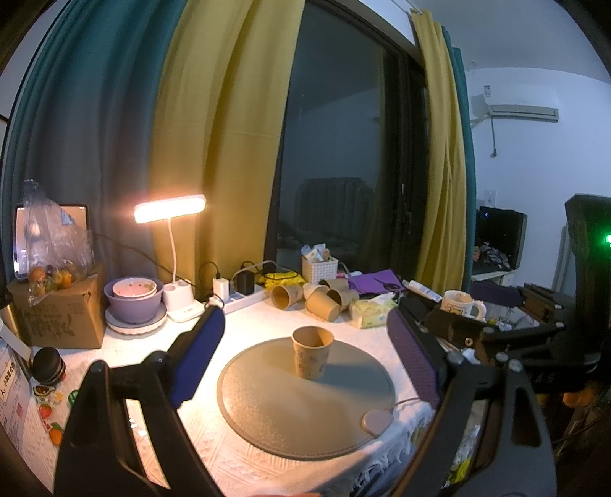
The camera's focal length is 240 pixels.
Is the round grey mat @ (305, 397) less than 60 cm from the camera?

Yep

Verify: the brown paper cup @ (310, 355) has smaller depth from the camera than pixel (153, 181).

Yep

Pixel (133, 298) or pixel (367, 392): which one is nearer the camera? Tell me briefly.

From the camera's viewpoint, the closer of pixel (133, 298) and pixel (367, 392) is pixel (367, 392).

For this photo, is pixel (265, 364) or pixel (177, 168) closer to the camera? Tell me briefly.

Of pixel (177, 168) and pixel (265, 364), the one nearer the lens is pixel (265, 364).

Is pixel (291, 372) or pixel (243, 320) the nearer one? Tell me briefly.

Between pixel (291, 372) and pixel (243, 320), the one more in the foreground is pixel (291, 372).

